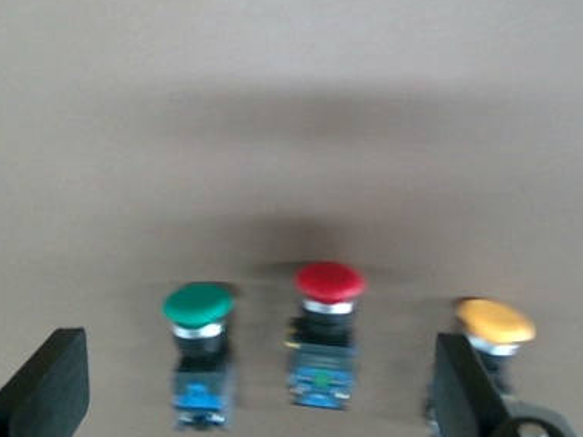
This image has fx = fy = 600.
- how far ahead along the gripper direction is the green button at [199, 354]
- 0.167 m
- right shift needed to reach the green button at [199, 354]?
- no
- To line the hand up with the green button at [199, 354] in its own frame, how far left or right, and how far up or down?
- left 0.048 m, down 0.088 m
